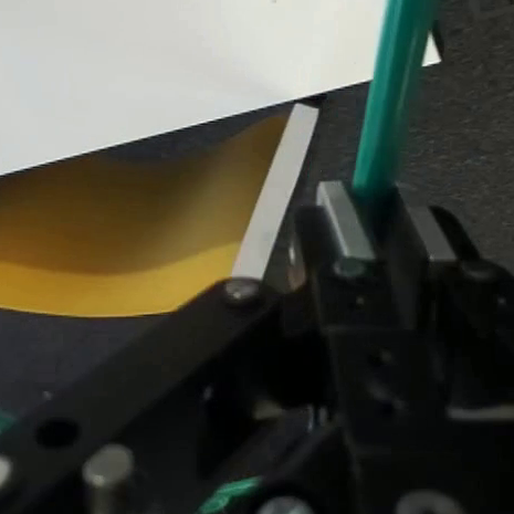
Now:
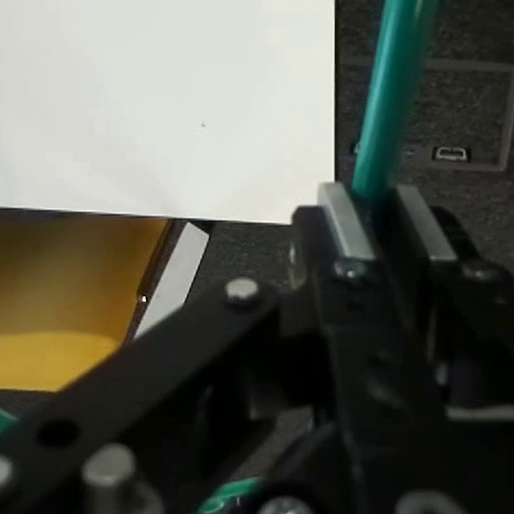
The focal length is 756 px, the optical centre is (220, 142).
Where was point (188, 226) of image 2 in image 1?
[296, 106]
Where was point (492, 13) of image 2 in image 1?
out of view
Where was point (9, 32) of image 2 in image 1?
out of view
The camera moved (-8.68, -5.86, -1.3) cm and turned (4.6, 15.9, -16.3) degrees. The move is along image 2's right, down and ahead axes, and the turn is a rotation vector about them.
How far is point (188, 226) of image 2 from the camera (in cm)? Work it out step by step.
Same point in image 1: (296, 106)
Lens distortion: small
Without the rotation = (296, 106) rotated by (-4.6, -15.9, 16.3) degrees = (86, 159)
Disparity in x = 86 − 188 = -102 px
Pixels from centre = 86 − 220 = -134 px
Depth = (focal length × move right − pixels from centre × move ahead) ÷ disparity = (756 × (-8.68) − (-134) × (-1.3)) ÷ (-102) = (-6562.08 − 174.2) ÷ (-102) = -6736.28 ÷ (-102) = 66.0 cm
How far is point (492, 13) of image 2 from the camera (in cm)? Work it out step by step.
Same point in image 1: out of view, so can't triangulate
Depth by eye ≈ 126.3 cm
